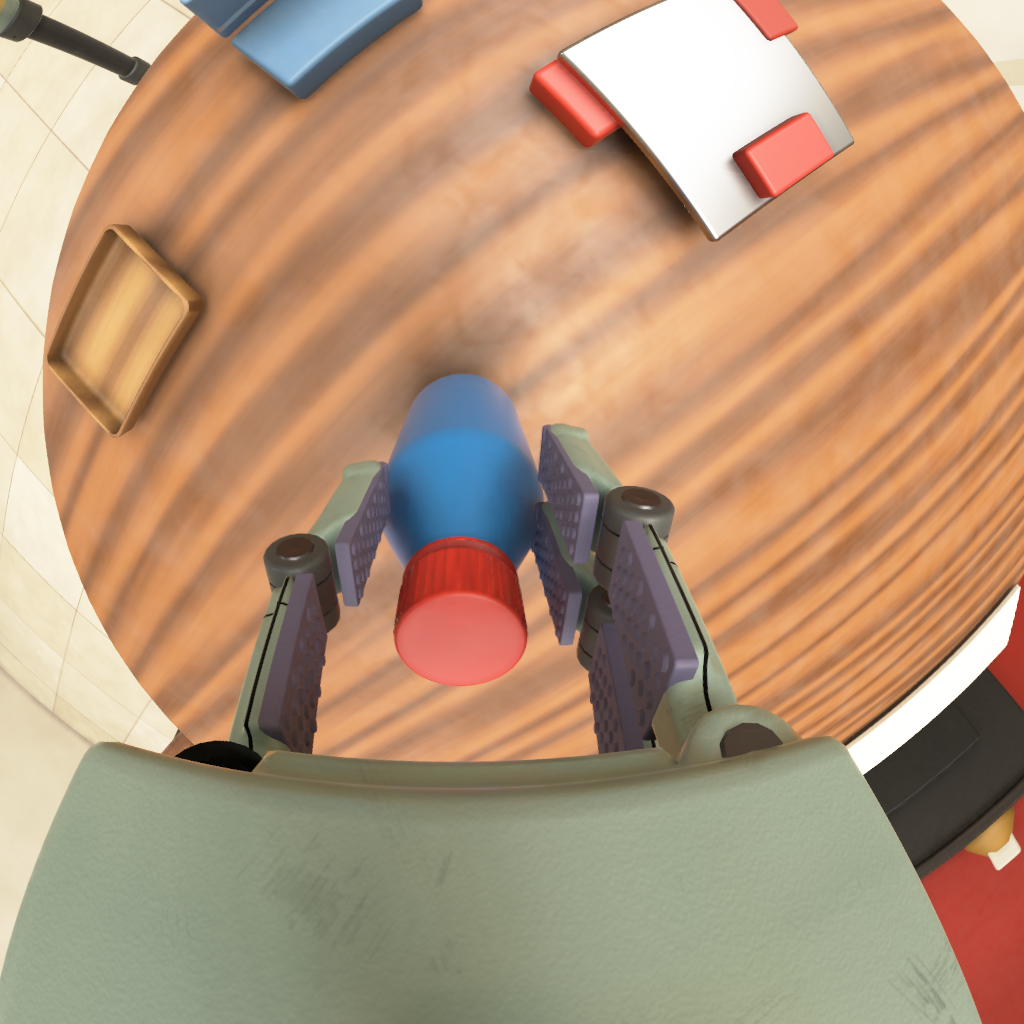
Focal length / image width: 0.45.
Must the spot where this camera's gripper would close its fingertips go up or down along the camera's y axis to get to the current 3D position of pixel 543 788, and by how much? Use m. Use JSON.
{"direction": "down", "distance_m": 0.023}

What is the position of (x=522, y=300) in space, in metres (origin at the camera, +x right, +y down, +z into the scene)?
(0.006, -0.117, 0.240)

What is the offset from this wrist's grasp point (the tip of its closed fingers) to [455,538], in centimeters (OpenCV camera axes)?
(0.0, 0.6, -1.3)

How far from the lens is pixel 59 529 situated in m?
1.026

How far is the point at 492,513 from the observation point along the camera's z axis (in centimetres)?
13.1

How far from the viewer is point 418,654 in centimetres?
10.6

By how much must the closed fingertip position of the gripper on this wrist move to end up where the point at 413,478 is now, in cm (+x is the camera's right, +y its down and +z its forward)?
(-1.6, -1.1, 1.0)

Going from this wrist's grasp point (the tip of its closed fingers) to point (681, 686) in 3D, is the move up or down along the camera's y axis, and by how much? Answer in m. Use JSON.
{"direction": "down", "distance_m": 0.022}

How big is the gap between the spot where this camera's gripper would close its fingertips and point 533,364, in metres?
0.157

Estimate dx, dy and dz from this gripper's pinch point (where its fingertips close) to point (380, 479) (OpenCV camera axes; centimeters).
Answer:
(-2.4, -1.0, 0.0)

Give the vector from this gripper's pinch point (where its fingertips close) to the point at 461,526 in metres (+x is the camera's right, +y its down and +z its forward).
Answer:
(0.000, 0.003, -0.005)

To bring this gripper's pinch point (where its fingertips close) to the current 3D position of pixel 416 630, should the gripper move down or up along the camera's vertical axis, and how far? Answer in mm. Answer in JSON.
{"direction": "down", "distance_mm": 26}

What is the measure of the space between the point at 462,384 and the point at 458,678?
0.139m

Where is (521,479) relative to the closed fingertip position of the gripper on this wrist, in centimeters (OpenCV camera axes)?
(1.7, -1.1, 1.8)

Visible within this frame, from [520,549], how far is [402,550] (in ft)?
0.115

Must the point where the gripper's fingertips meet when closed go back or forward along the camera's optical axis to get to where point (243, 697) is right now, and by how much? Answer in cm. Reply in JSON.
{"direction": "back", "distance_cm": 6.8}

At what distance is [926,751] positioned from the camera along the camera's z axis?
116.6 centimetres

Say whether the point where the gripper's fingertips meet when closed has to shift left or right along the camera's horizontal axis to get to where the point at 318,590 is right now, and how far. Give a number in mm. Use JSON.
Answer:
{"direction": "left", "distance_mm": 27}

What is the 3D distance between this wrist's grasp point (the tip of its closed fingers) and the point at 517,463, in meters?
0.031

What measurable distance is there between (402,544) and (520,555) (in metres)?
0.035
